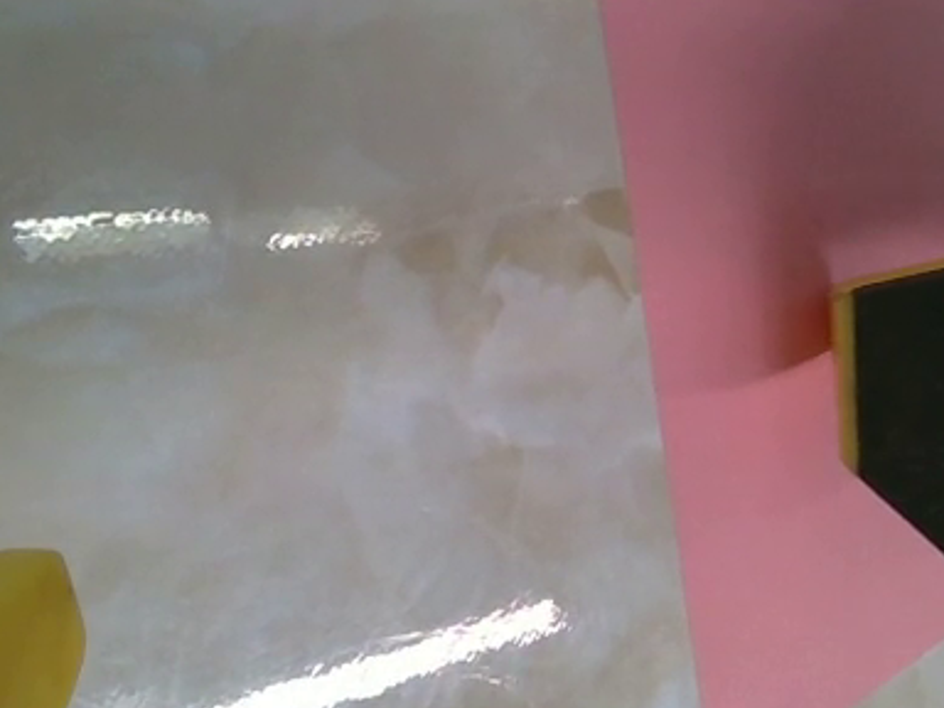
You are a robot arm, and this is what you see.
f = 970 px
**How far into the scene is the paper @ column 871, row 40, counting from the camera, in inches? Return JSON.**
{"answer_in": 8.3}

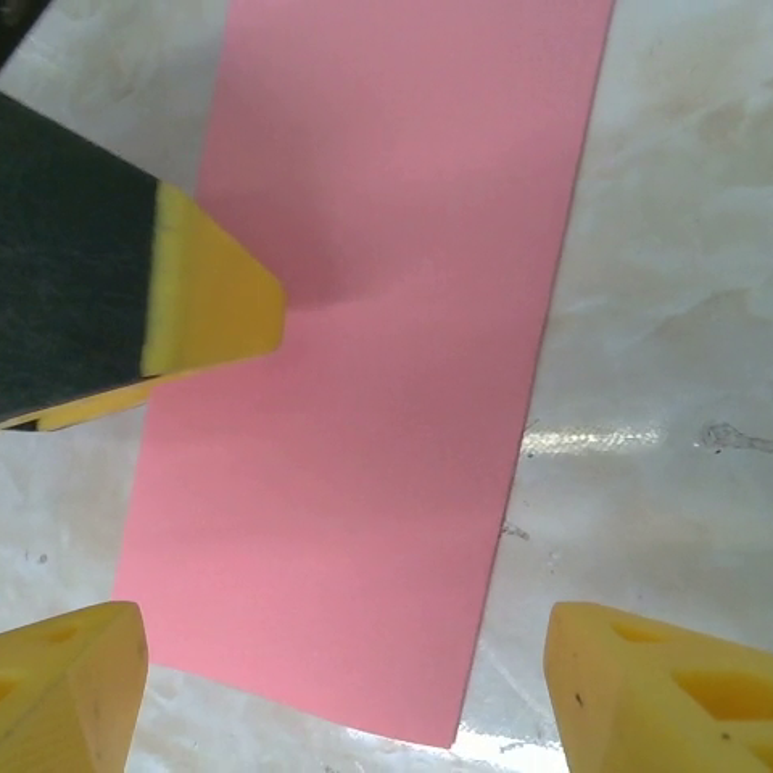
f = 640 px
**How far into the scene is the pink paper @ column 395, row 140, counting from the camera, in inches? Return JSON.**
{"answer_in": 6.9}

